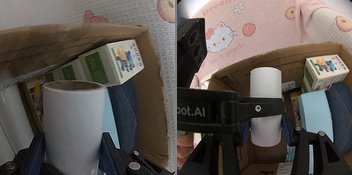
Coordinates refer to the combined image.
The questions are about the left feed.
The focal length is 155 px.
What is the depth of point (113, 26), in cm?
12.9
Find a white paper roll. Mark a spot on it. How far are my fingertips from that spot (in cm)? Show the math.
Where the fingertips would meet: at (75, 137), depth: about 13.1 cm
White paper roll: at (73, 128), depth: about 9.1 cm
Forward = object depth - fingertip depth = 9.1 - 13.1 = -4.0 cm
Right of the fingertips: about -0.1 cm
Down from the fingertips: about -1.6 cm
Total distance = sqrt(forward^2 + right^2 + down^2) = sqrt((-4.0)^2 + (-0.1)^2 + (-1.6)^2) = 4.3 cm
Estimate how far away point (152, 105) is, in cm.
23.4
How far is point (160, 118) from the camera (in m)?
0.231
